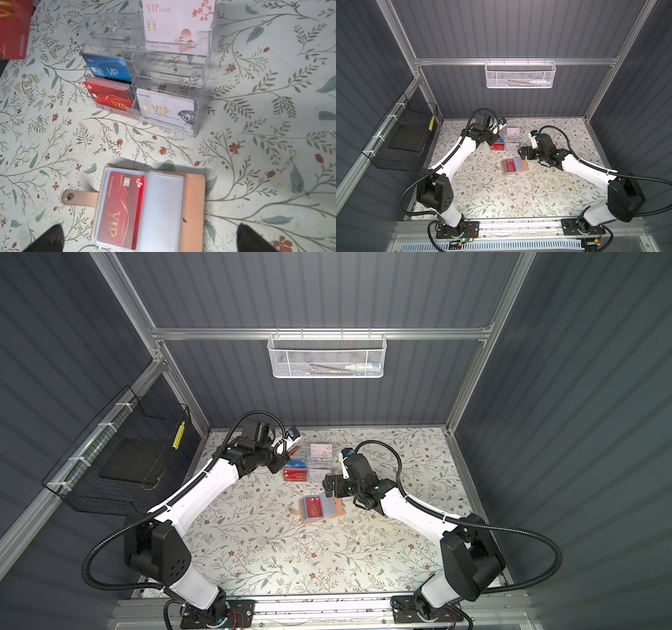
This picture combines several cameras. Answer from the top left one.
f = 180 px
Input: Which direction, up or down in its own view, must the hand go to point right at the pink VIP card at [177, 23]?
Output: up
Input: The white VIP card at [165, 107] — how much sideways and how much up or down to line up?
Output: right by 2.3 centimetres, up by 1.0 centimetres
Input: How far must the end effector travel sideways and vertically to aim directly at the blue VIP card at [109, 70]?
Output: left by 6.2 centimetres, up by 4.7 centimetres
Input: The sleeve page at [161, 217], left or right of the fingertips, and how much?
Output: right by 1.5 centimetres
